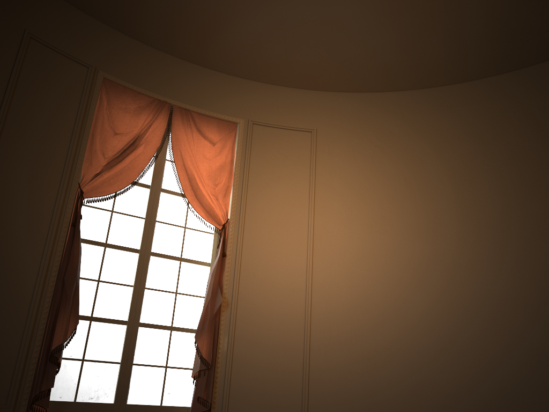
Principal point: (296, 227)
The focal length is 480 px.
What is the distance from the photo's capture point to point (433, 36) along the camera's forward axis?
14.1 feet

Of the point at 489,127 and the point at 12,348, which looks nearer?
the point at 12,348

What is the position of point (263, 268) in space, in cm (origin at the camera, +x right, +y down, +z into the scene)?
(-30, 37, 431)

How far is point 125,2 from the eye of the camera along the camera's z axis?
4.08m

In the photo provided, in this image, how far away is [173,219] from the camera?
14.4 feet

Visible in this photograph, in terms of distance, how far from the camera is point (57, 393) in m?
3.53

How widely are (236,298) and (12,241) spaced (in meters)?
1.75

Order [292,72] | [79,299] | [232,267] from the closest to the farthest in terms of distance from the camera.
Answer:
[79,299] → [232,267] → [292,72]

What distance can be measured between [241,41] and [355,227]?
6.73ft

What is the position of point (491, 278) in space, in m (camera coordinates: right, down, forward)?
(1.68, 0.44, 4.10)

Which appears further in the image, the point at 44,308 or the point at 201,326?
the point at 201,326

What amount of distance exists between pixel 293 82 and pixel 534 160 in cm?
246

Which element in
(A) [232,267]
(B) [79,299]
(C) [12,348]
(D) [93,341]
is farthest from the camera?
(A) [232,267]

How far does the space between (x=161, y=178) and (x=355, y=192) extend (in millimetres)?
1851

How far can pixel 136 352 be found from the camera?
3.90 meters

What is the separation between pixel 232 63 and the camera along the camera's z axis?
15.5 ft

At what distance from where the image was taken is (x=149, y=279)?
13.5 feet

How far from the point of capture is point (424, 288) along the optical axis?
4.24m

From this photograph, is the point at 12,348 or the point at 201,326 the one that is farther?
the point at 201,326

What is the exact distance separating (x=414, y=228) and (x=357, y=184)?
705 millimetres

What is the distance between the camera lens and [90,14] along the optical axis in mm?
4226

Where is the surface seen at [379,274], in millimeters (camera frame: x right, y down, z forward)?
(758, 425, 4352)

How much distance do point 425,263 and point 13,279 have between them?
10.8ft
